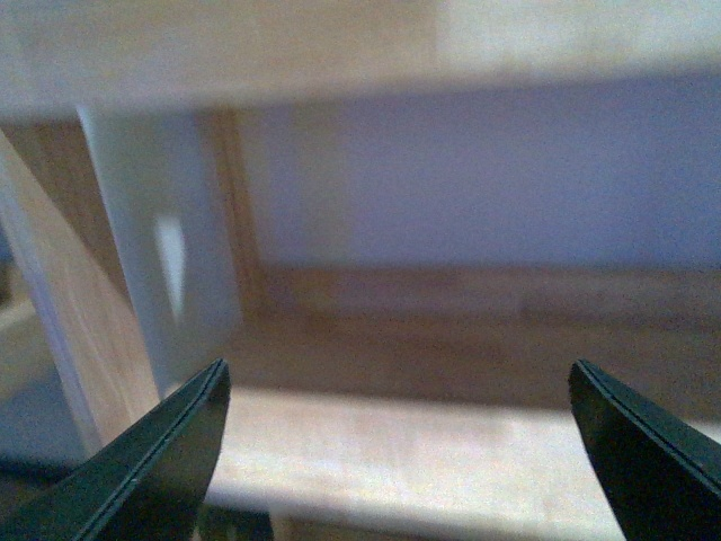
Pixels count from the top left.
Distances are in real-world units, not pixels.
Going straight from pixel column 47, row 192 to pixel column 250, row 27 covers 18cm.
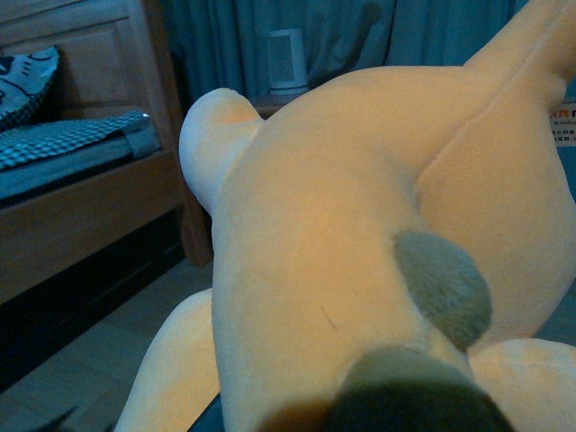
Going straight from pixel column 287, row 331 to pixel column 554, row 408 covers 8cm.
